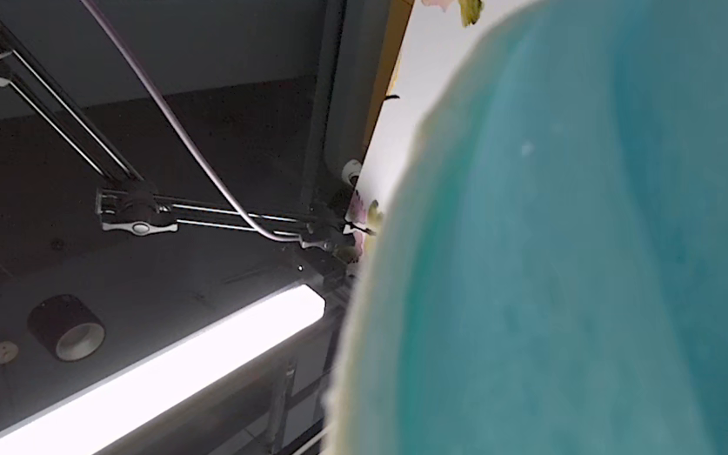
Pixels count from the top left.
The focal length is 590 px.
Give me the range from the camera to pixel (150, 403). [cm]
72.6 centimeters
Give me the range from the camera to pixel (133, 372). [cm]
73.8 centimeters
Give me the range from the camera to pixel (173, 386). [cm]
74.4 centimeters
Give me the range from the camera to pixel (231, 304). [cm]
85.3 centimeters
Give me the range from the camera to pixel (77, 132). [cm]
75.0 centimeters
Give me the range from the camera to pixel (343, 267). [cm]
92.5 centimeters
